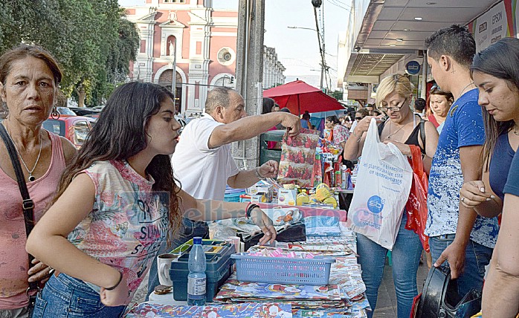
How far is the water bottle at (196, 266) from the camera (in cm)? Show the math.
Edges: (196, 236), (196, 305)
Real size ≈ 29.4 cm
Size in the image = 305 − 236 = 69 px
Focal length ≈ 510 px
Distance = focal length × real size ÷ size in the image = 510 × 29.4 ÷ 69 = 217.3 cm
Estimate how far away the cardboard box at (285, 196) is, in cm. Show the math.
Edges: (277, 197), (296, 197)
Real size ≈ 16.4 cm
Size in the image = 296 − 277 = 19 px
Distance = focal length × real size ÷ size in the image = 510 × 16.4 ÷ 19 = 440.2 cm
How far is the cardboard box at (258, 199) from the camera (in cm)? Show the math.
Edges: (250, 199), (267, 199)
Real size ≈ 15.5 cm
Size in the image = 267 − 250 = 17 px
Distance = focal length × real size ÷ size in the image = 510 × 15.5 ÷ 17 = 465.0 cm
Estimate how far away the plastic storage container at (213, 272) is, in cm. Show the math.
Edges: (169, 270), (231, 270)
Real size ≈ 28.0 cm
Size in the image = 231 − 169 = 62 px
Distance = focal length × real size ÷ size in the image = 510 × 28.0 ÷ 62 = 230.3 cm
